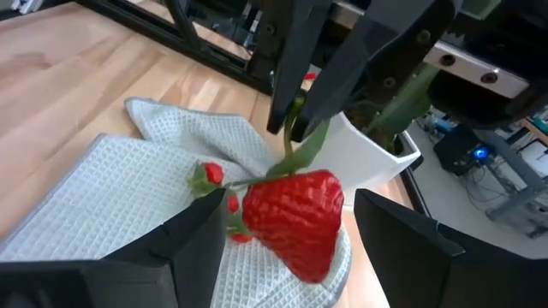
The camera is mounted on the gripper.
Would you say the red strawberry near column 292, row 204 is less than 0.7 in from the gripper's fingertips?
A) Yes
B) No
B

